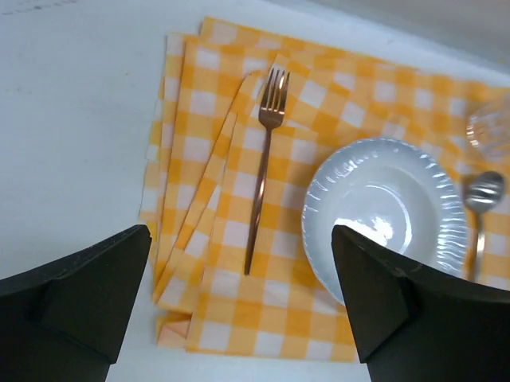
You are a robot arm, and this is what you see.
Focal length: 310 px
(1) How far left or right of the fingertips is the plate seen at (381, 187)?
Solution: The arm's lateral step to align the jaws with the plate seen at (381, 187) is 14.2 cm to the right.
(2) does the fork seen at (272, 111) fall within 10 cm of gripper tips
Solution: no
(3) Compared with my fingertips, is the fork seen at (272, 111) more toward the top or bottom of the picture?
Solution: The fork seen at (272, 111) is closer to the top edge than the fingertips.
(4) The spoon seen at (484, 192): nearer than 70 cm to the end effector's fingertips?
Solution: yes
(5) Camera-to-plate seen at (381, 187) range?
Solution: The z-distance from the camera to the plate seen at (381, 187) is 33.9 cm.
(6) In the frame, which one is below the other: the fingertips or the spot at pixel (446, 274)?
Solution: The spot at pixel (446, 274) appears below the fingertips in the frame.
